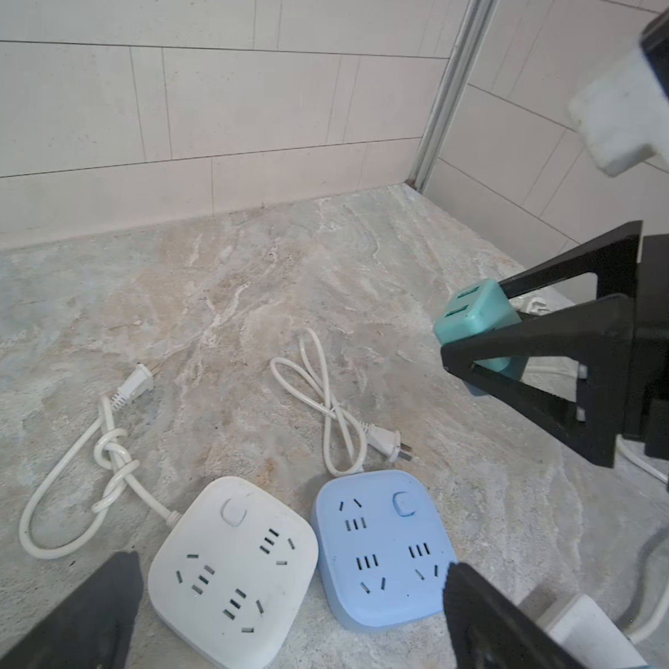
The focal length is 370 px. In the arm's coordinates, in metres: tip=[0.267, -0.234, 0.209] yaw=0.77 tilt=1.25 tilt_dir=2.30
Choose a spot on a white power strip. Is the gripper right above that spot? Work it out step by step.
White power strip: pixel (233, 563)
Where the gripper would land: below the picture
Gap right in the picture: about -0.014 m
Gap up in the picture: about 0.056 m
Picture right, in the arm's axes = (cos(yaw), sin(yaw)) = (cos(0.77), sin(0.77)) = (0.718, 0.696)
Picture up, in the arm's axes = (-sin(yaw), cos(yaw)) = (-0.696, 0.718)
Move = gap right * picture right + gap up * picture up = -0.014 * (0.718, 0.696) + 0.056 * (-0.696, 0.718) = (-0.049, 0.030) m
Target = tip + move = (0.267, -0.234) + (-0.049, 0.030) = (0.218, -0.204) m
Distance to move = sqrt((-0.049)^2 + 0.030^2) = 0.057 m
Lined up (within 0.02 m)? 0.057 >= 0.02, so no
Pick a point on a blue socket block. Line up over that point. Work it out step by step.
Blue socket block: pixel (386, 556)
Where the gripper would land: below the picture
Gap right in the picture: about 0.095 m
Gap up in the picture: about 0.063 m
Picture right, in the arm's axes = (cos(yaw), sin(yaw)) = (cos(0.77), sin(0.77)) = (0.718, 0.696)
Picture up, in the arm's axes = (-sin(yaw), cos(yaw)) = (-0.696, 0.718)
Move = gap right * picture right + gap up * picture up = 0.095 * (0.718, 0.696) + 0.063 * (-0.696, 0.718) = (0.024, 0.111) m
Target = tip + move = (0.267, -0.234) + (0.024, 0.111) = (0.291, -0.123) m
Distance to move = sqrt(0.024^2 + 0.111^2) = 0.114 m
Already lined up (within 0.02 m)? 0.114 >= 0.02, so no
